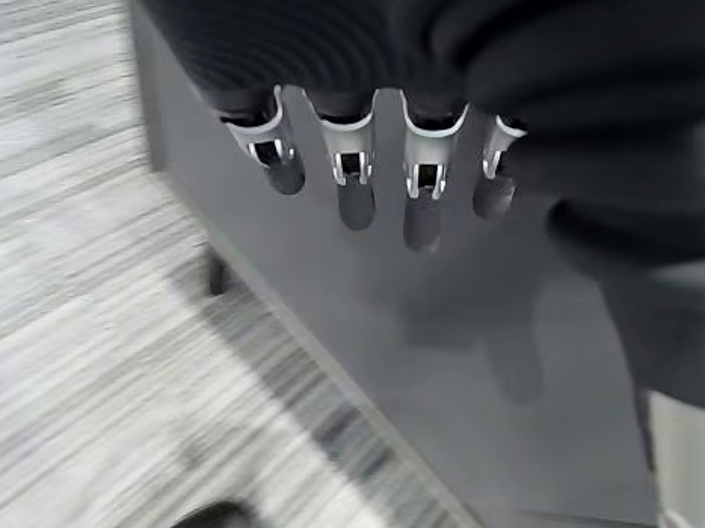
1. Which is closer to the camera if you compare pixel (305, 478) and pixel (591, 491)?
pixel (591, 491)
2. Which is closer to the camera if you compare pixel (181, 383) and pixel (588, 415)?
pixel (588, 415)
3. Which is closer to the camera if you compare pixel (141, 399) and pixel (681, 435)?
pixel (681, 435)
